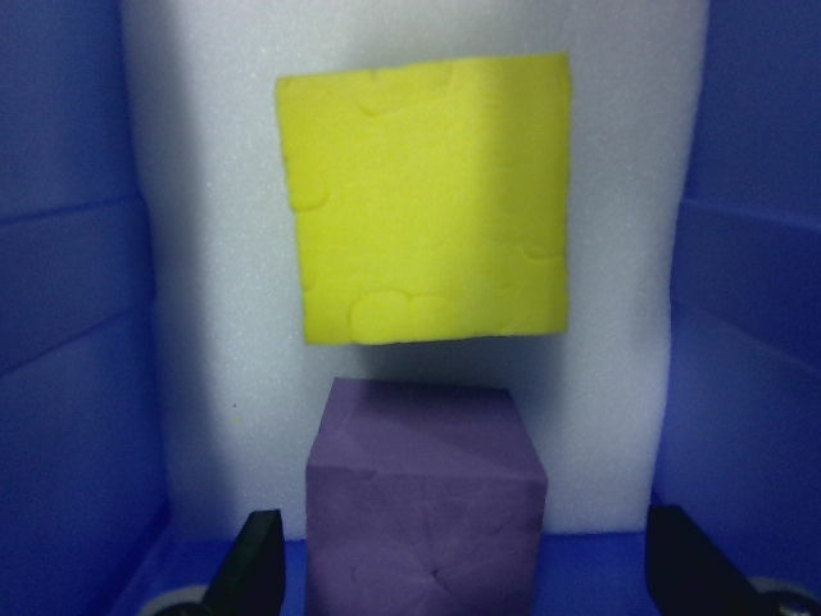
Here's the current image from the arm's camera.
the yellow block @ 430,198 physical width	0.059 meters
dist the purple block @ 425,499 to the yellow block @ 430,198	0.074 meters
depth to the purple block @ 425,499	0.147 meters
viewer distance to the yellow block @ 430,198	0.126 meters
